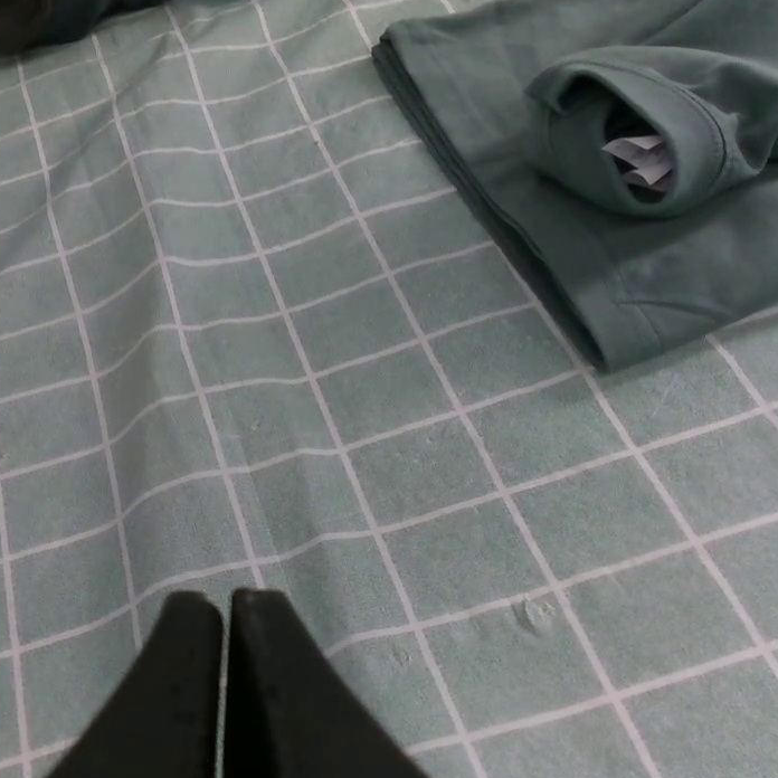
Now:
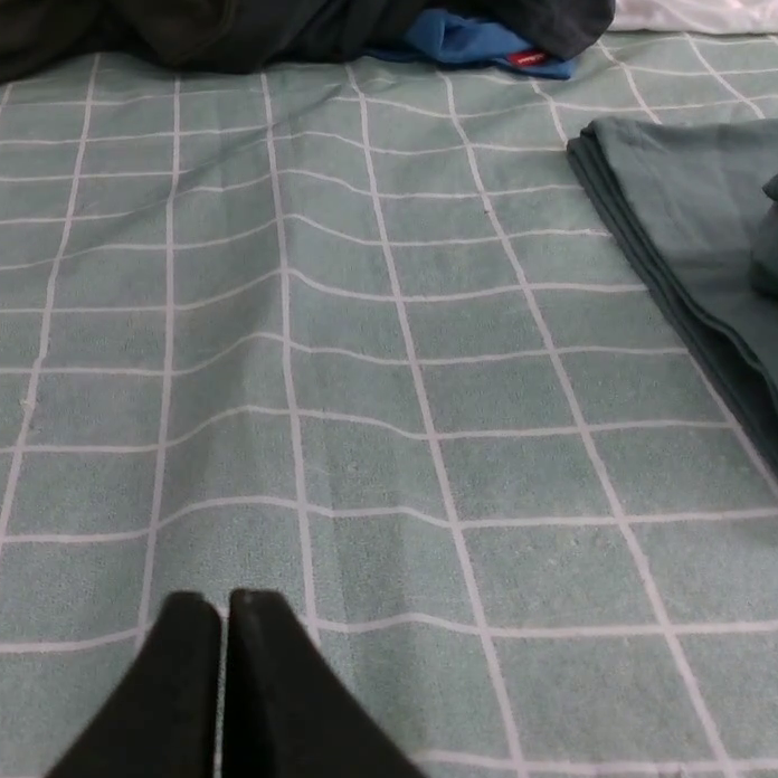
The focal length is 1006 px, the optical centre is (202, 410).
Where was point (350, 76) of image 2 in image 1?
[172, 20]
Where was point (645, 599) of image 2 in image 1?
[485, 473]
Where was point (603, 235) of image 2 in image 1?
[414, 143]
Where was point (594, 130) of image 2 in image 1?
[389, 37]
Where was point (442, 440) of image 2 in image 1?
[319, 379]
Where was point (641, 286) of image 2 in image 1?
[450, 188]
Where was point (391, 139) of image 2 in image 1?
[222, 86]
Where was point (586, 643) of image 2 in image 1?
[448, 520]
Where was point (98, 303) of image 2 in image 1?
[19, 326]
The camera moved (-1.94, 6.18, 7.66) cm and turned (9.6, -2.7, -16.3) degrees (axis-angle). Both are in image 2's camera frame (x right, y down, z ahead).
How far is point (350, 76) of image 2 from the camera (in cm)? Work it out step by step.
In image 1: (172, 20)
Lens distortion: small
With the camera's turn undone = (172, 20) rotated by (-9.6, 2.7, 16.3) degrees = (302, 214)
Disparity in y = 214 − 76 = 138 px
Pixels from centre = 214 − 410 = -196 px
Depth = (focal length × move down − pixels from centre × move ahead) / disparity = (1006 × 6.18 − (-196) × 7.66) / 138 = (6217.08 − (-1501.36)) / 138 = 7718.44 / 138 = 55.9 cm
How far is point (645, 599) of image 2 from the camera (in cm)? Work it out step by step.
In image 1: (485, 473)
Lens distortion: small
With the camera's turn undone = (485, 473) rotated by (-9.6, 2.7, 16.3) degrees = (491, 734)
Disparity in x = 491 − 645 = -154 px
Pixels from centre = 491 − 202 = 289 px
Depth = (focal length × move right − pixels from centre × move ahead) / disparity = (1006 × (-1.94) − 289 × 7.66) / (-154) = (-1951.64 − 2213.74) / (-154) = -4165.38 / (-154) = 27.0 cm
